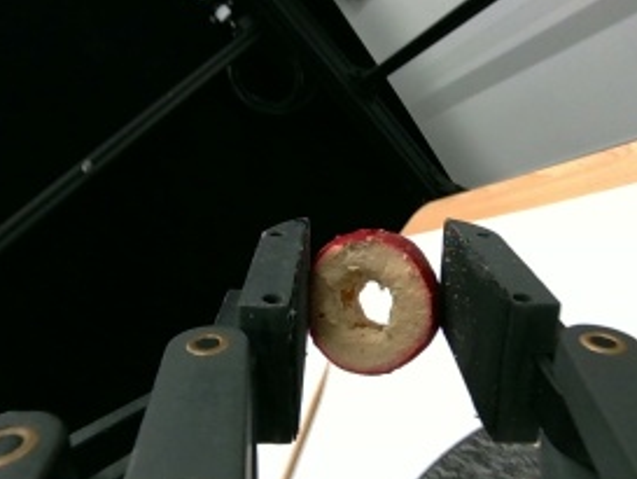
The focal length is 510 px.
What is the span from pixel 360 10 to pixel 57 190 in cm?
110.5

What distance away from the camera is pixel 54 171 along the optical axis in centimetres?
120.5

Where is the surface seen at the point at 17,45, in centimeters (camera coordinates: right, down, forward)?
(-70.2, -45.3, 119.6)

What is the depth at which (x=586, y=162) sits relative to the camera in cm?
46.6

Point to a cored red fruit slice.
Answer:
[374, 302]

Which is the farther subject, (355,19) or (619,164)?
(355,19)

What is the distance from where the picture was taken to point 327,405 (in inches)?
17.53

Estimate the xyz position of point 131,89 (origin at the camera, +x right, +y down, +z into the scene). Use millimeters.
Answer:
(-483, -388, 1325)

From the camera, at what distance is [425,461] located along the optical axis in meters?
0.309

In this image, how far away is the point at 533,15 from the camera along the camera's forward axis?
1.393 meters

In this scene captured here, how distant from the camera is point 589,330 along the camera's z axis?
7.1 cm

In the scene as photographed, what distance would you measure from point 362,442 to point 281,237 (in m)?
0.305

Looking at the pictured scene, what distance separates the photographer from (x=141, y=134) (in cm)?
130.0

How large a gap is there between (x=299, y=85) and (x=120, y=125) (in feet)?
1.824

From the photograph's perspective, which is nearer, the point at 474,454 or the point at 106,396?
the point at 474,454

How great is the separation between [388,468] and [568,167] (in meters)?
0.338

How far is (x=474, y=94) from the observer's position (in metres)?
1.649

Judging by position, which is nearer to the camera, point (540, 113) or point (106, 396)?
point (106, 396)
